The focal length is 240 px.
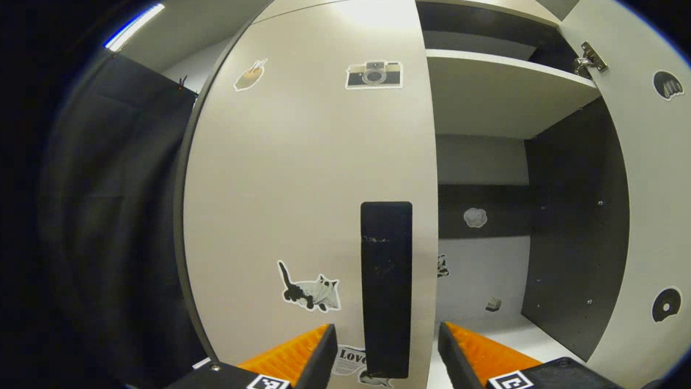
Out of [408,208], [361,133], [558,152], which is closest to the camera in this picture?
[408,208]

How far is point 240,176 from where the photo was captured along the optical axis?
0.654 feet

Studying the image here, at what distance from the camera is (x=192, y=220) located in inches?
8.29

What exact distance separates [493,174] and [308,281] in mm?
445

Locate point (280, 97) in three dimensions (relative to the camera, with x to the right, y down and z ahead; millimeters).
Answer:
(-66, -106, 203)

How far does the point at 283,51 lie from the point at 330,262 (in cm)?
25.8

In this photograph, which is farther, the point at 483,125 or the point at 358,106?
the point at 483,125

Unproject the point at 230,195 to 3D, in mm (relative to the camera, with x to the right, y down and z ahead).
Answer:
(-107, 0, 199)

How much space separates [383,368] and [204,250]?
20.1 cm

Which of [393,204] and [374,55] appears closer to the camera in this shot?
[393,204]

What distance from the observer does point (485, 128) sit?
365 millimetres

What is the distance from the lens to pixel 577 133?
213 mm

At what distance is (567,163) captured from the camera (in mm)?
250

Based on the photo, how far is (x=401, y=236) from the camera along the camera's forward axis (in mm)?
127

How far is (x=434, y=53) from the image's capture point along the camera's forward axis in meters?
0.195

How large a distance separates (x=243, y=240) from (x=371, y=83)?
18.8 cm

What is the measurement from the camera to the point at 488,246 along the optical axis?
0.412 metres

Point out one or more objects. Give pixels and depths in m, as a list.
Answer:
- cat sticker [308, 289]: 0.170 m
- black handle [386, 287]: 0.125 m
- shoe cabinet [506, 92]: 0.231 m
